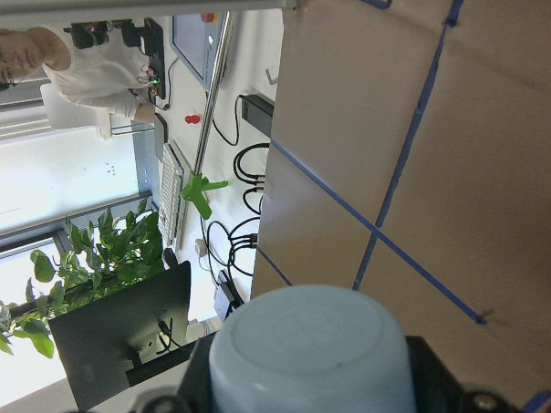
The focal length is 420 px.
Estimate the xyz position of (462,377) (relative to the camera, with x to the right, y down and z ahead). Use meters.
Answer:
(0.218, 0.201, 0.495)

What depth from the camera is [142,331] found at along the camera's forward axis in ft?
3.45

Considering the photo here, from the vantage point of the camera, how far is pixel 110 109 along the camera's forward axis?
1593mm

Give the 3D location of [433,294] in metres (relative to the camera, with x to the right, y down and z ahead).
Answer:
(0.184, 0.103, 0.493)

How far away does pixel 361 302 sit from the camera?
0.12 m

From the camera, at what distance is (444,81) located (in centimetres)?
40.2

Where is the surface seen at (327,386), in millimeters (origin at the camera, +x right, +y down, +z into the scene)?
(12, 42, 100)

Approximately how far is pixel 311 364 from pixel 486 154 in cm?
35.1

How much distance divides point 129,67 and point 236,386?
1569mm

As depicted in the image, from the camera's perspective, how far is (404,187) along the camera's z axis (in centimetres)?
48.1

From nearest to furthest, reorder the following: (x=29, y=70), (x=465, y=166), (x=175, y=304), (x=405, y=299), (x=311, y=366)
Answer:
(x=311, y=366), (x=465, y=166), (x=405, y=299), (x=175, y=304), (x=29, y=70)

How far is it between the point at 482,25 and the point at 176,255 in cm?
135.9

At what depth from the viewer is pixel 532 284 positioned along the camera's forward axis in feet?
1.28

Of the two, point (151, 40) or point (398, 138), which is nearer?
point (398, 138)

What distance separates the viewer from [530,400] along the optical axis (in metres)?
0.43

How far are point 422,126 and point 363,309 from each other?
358 millimetres

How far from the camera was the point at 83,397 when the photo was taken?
3.563 feet

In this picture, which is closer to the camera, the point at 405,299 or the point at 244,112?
the point at 405,299

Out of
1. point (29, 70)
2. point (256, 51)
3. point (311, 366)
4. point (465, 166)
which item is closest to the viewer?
point (311, 366)

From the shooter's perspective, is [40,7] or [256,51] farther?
[256,51]

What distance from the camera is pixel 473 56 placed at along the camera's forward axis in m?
0.37

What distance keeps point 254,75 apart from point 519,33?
20.58 inches

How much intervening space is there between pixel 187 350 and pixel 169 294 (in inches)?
7.37
